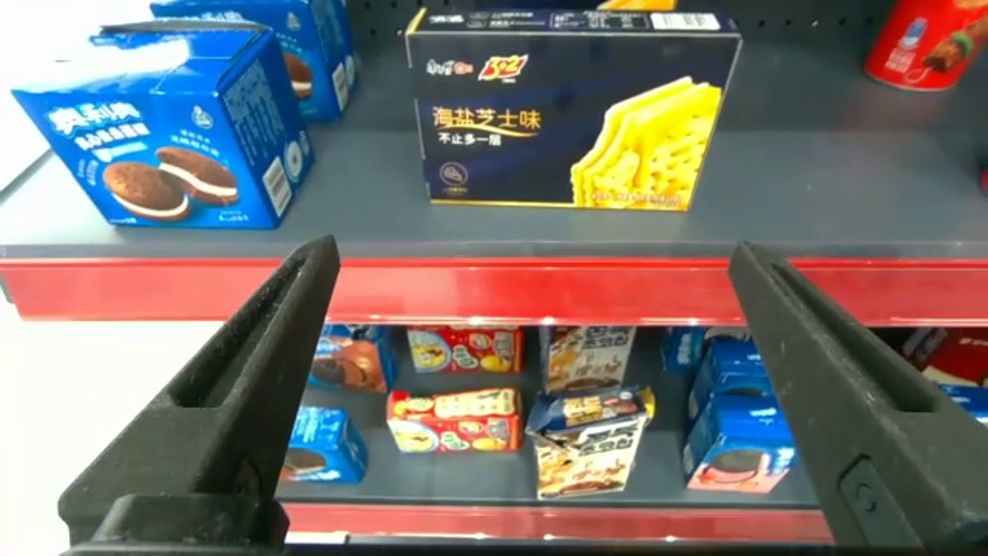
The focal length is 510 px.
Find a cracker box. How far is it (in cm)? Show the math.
Pixel: (571, 111)
Edge pixels: (415, 101), (720, 112)
Apparent size = √((720 - 415)² + (112 - 101)²) = 305 px
True size ≈ 15.5 cm
Depth = focal length · true size / apparent size = 510 · 15.5 / 305 = 25.9 cm
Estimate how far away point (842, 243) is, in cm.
28.1
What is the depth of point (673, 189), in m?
0.286
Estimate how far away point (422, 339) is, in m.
0.649
